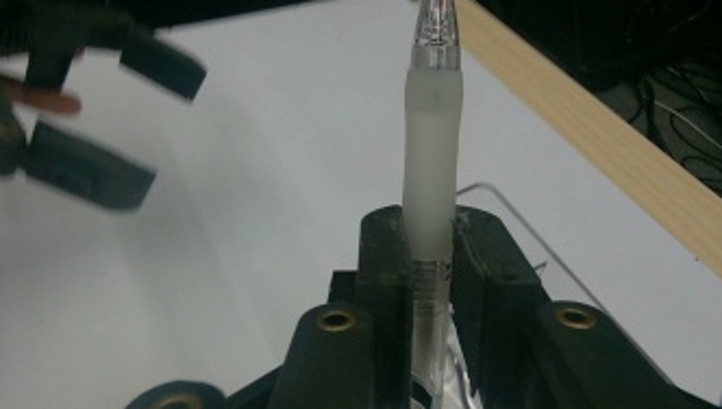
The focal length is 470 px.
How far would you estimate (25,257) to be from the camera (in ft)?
0.927

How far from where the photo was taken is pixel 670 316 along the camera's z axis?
0.907 ft

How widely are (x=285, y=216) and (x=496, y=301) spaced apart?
0.832 feet

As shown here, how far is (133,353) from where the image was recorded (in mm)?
249

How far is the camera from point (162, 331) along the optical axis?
258 mm

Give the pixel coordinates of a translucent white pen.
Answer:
(431,122)

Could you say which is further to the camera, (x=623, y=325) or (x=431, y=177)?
(x=623, y=325)

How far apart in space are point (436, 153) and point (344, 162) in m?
0.270

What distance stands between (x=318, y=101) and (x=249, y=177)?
0.321 feet

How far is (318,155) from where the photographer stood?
0.351m

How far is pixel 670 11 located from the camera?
1481 millimetres

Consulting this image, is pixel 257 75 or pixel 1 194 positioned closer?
pixel 1 194

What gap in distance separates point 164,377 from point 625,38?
5.164ft

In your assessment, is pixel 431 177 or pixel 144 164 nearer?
pixel 431 177

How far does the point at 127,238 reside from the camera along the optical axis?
29.5cm

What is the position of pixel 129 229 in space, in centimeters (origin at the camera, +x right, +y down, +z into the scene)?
(-14.3, 1.6, 29.9)

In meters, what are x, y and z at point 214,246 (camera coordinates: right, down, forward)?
(-0.090, 0.026, 0.294)

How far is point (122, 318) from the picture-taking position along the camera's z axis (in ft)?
0.858
